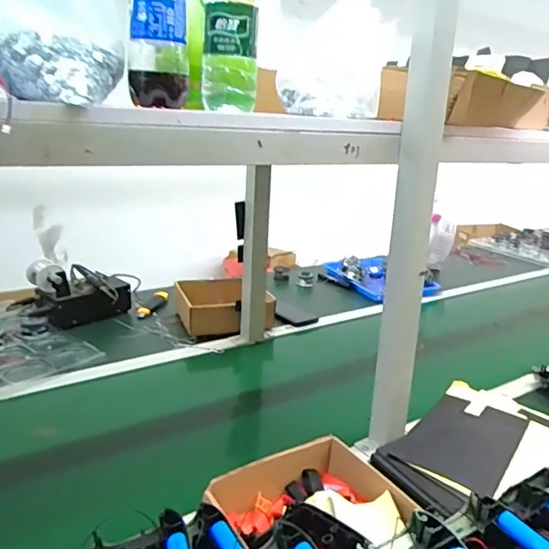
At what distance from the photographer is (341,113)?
675mm

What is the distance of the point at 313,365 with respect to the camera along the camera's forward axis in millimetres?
1236

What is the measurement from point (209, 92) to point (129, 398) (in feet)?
2.274

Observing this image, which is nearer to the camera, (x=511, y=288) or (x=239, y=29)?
(x=239, y=29)

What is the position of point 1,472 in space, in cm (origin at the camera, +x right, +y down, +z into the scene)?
(-35.3, 25.5, 71.2)

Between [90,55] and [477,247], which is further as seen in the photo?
[477,247]

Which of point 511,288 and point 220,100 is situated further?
point 511,288

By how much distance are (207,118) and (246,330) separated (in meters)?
0.669

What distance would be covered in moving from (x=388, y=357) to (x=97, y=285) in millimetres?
783

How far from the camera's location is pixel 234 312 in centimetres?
119.5

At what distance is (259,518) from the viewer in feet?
2.129

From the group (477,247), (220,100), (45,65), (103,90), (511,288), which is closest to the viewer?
(45,65)

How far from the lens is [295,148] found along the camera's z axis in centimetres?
61.9

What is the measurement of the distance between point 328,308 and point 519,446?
81.1cm

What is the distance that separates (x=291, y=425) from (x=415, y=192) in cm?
62.4

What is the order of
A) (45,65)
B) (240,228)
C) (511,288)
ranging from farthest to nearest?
(511,288)
(240,228)
(45,65)

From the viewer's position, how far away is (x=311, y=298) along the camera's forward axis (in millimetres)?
1579

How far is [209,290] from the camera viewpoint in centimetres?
132.1

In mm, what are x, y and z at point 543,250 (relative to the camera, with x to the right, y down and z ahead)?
(1078, -94, 2004)

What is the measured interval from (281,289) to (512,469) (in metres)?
0.931

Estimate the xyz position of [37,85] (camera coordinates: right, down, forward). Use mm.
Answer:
(-217, -174, 478)

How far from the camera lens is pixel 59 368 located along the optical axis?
1043 millimetres

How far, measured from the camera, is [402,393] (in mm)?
800
